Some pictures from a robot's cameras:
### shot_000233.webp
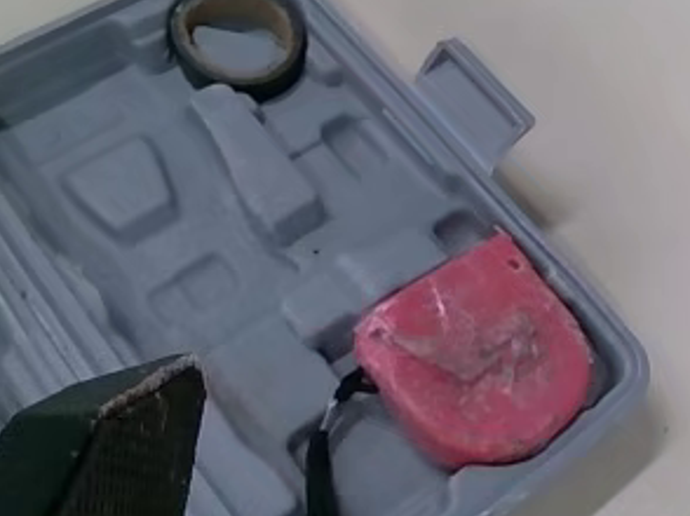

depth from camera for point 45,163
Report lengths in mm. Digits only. 290
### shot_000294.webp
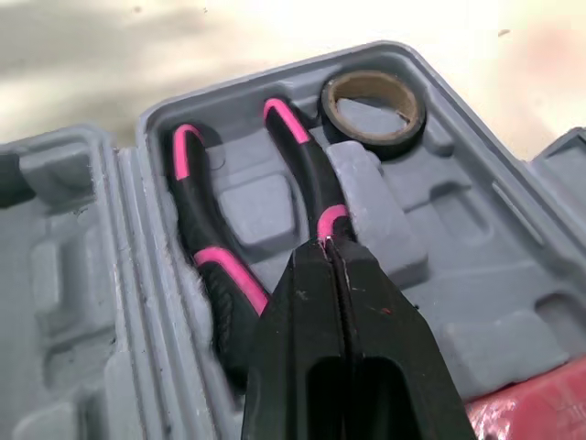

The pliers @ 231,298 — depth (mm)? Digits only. 103
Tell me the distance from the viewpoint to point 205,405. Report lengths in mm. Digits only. 93
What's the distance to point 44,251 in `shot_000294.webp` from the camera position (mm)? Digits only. 122
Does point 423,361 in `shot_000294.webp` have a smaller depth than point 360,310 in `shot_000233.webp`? Yes
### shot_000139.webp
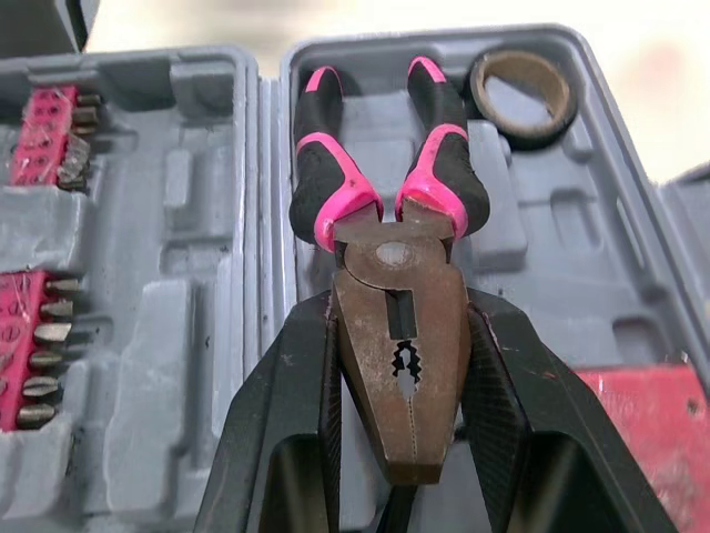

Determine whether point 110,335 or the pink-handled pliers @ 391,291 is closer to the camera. pink-handled pliers @ 391,291
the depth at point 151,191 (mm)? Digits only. 157
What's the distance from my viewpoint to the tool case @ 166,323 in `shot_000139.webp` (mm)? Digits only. 131
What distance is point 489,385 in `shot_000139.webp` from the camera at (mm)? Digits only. 69
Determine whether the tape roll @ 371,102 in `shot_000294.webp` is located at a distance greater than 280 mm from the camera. No
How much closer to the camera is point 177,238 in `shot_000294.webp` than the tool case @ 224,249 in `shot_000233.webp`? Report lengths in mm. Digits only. 161
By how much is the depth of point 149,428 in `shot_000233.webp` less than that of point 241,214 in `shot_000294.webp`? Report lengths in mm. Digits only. 43
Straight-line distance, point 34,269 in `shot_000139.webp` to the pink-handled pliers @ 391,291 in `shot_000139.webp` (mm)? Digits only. 120
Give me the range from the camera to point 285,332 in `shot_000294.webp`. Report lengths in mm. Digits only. 61
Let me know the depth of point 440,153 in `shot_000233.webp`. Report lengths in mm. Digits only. 286
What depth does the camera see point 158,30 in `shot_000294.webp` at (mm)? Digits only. 201
